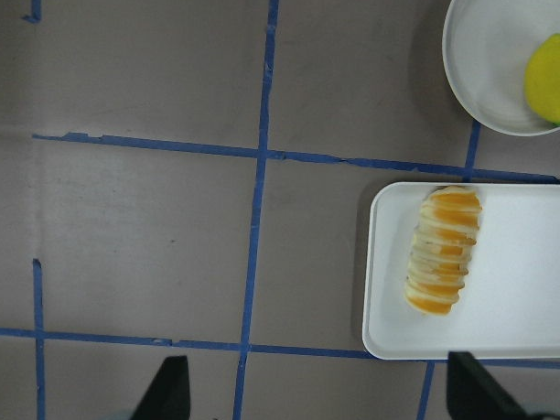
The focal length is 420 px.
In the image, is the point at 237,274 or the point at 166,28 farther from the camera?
the point at 237,274

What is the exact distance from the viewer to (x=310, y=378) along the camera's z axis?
0.536 metres

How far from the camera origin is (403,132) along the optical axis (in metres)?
0.474

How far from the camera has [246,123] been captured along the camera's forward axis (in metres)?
0.467

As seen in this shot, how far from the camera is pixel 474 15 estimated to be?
0.441 metres

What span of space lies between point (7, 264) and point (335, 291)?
15.10 inches

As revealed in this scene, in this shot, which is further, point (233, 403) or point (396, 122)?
point (233, 403)

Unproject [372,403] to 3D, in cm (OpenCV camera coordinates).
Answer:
(12.0, 25.1, 54.7)

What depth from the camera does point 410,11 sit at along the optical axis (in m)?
0.447

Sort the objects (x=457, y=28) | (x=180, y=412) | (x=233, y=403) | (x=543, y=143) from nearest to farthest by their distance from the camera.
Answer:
1. (x=180, y=412)
2. (x=457, y=28)
3. (x=543, y=143)
4. (x=233, y=403)

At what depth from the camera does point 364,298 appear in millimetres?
508

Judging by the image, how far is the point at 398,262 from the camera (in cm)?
50.5

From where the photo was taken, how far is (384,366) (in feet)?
1.758

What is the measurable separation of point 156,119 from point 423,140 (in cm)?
29.8

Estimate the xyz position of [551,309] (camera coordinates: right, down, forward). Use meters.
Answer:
(0.341, 0.126, 0.525)

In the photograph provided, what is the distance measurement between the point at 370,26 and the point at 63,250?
1.391ft

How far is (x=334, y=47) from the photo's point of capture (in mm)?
452

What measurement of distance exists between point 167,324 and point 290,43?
1.165 feet

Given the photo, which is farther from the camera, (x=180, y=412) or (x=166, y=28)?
(x=166, y=28)

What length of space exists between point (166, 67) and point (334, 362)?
40.2 cm

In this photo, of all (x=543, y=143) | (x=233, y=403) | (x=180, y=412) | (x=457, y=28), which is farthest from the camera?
(x=233, y=403)

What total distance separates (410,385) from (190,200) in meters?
0.364

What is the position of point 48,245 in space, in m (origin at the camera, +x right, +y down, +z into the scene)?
(-0.266, 0.041, 0.489)
